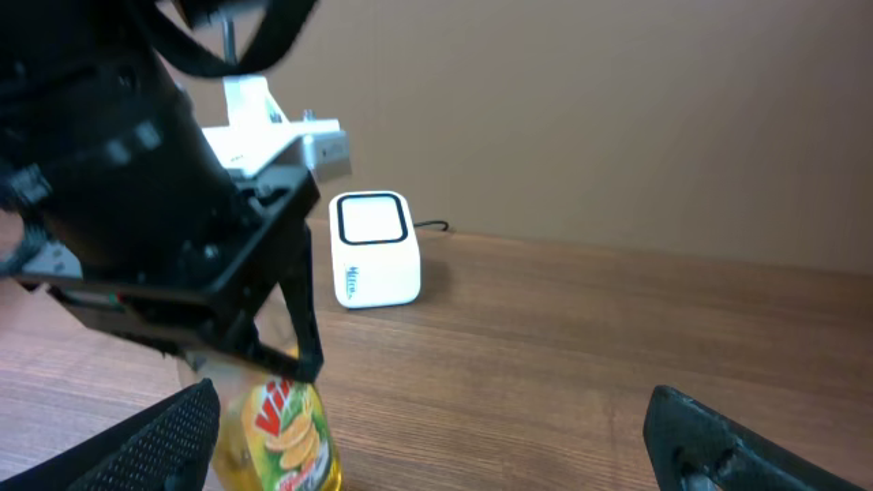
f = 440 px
Keeping the gripper fixed, which way in the image must the white barcode scanner be moved to line up with it: left or right?
right
vertically in the picture, does the bottle go down or up to reach the white barcode scanner?
up
To line up with the bottle, should the gripper sidestep left or right?
left
Quick check: if the gripper pushes 40mm straight ahead, do the fingertips go beyond the bottle? Yes or no?
No
Against the white barcode scanner, is the bottle nearer to or farther from the camera? Reply closer or farther.
closer
